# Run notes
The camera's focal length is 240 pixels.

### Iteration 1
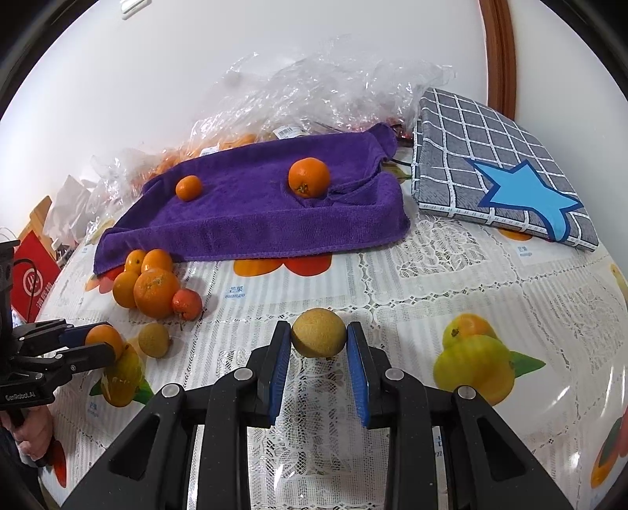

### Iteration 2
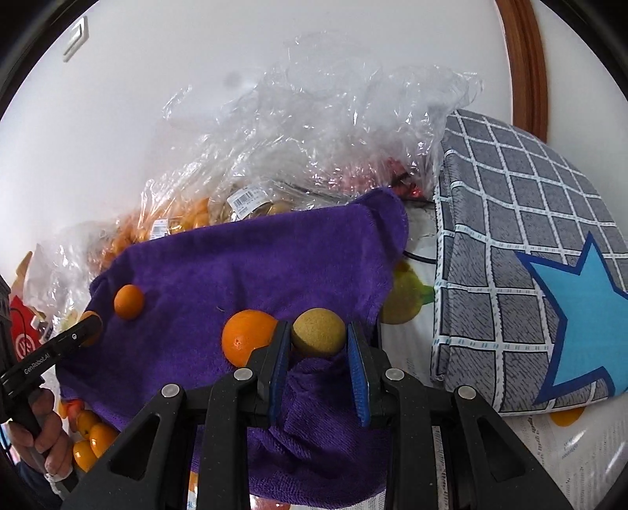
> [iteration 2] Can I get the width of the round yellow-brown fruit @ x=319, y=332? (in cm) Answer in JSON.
{"estimate_cm": 2.6}
